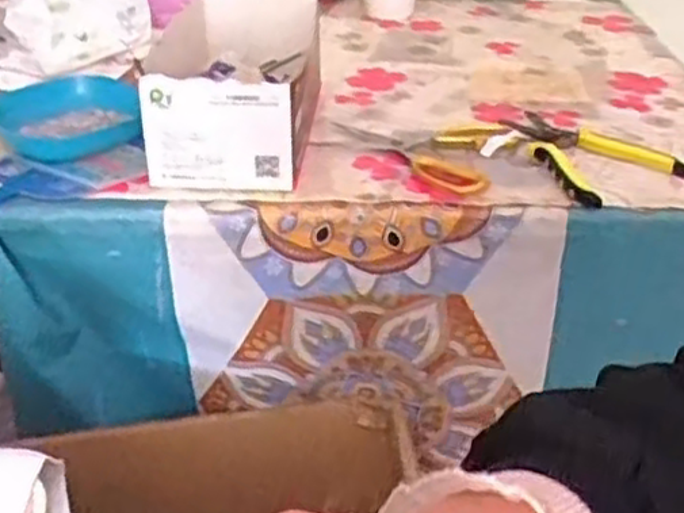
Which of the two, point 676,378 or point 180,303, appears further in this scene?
point 180,303

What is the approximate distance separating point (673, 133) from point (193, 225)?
455 millimetres

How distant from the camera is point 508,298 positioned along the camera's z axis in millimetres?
758

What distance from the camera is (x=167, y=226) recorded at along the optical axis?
2.354ft

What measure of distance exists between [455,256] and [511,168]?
9.4cm

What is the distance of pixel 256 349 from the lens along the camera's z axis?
0.78 meters

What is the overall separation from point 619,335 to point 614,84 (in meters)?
0.29

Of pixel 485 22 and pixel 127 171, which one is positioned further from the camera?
pixel 485 22

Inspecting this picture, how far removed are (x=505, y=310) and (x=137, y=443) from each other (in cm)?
35.0

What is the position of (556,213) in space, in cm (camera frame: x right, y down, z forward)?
(16.9, -3.4, 71.5)

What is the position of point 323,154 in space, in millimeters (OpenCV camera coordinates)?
(-17, -89, 786)

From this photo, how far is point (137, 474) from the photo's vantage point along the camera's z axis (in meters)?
0.83

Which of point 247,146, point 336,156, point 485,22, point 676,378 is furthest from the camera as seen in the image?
point 485,22

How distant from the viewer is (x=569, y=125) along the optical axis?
83.7 cm

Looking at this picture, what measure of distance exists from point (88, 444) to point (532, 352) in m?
0.41

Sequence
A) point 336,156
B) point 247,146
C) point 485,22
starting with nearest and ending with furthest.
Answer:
point 247,146
point 336,156
point 485,22

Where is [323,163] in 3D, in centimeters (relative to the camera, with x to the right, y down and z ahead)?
(-1.6, -8.1, 77.8)

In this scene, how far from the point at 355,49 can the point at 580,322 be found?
1.380 feet

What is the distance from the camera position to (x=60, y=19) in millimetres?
880

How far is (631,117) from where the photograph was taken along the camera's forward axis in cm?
85.7

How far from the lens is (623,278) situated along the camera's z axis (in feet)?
2.41

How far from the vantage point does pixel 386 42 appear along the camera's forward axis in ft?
3.37
